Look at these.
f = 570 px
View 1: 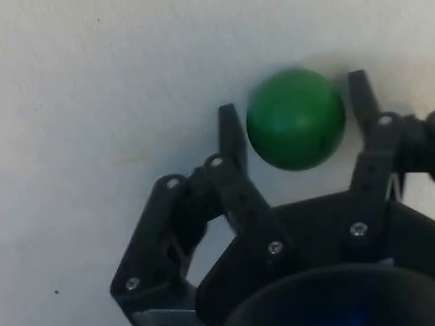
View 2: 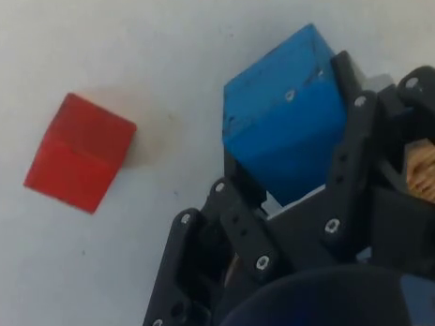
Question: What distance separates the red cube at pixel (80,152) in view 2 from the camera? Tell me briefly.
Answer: About 34.7 cm.

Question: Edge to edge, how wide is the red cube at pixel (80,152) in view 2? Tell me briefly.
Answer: Maybe 4.8 cm.

